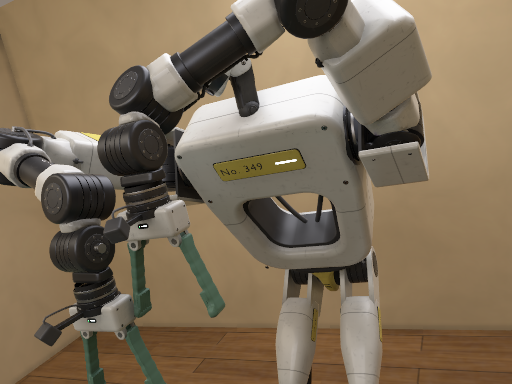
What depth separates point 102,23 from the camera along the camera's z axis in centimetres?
265.0

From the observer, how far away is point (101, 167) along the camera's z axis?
37.53 inches

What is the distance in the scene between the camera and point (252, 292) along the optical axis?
8.911ft

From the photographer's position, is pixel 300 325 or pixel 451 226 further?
pixel 451 226

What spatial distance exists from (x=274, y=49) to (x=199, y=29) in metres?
0.461

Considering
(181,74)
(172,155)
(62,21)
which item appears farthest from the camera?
(62,21)

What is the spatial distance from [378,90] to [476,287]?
1812 mm

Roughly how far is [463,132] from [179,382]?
1943 mm

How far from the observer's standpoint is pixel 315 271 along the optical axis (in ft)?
4.068

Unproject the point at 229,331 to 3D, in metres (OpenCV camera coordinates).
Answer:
(-0.172, 0.904, 2.807)

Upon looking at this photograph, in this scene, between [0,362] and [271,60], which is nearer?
[271,60]

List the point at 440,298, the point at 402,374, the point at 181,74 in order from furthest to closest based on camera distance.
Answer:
the point at 440,298, the point at 402,374, the point at 181,74

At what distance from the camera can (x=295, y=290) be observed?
1.370 meters

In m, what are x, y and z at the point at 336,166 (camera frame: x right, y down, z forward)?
(0.169, -0.054, 0.911)

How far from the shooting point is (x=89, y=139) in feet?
3.128

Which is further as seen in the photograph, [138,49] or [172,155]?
[138,49]

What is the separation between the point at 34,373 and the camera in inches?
112.56

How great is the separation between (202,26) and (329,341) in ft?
6.197

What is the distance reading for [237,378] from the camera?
2.283 metres

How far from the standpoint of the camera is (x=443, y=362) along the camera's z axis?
2031 mm

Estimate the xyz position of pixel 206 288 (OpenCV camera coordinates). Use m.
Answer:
(-0.071, 0.138, 0.620)

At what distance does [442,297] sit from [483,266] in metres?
0.264

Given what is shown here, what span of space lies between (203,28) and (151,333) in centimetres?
205.3
